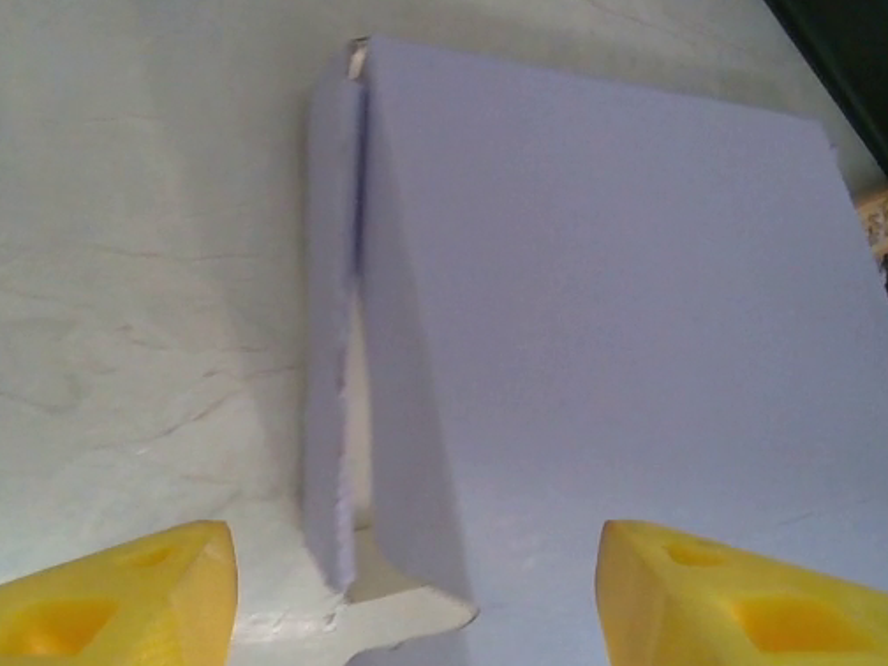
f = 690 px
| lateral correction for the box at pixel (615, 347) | right |
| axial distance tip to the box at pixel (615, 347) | 80 millimeters |
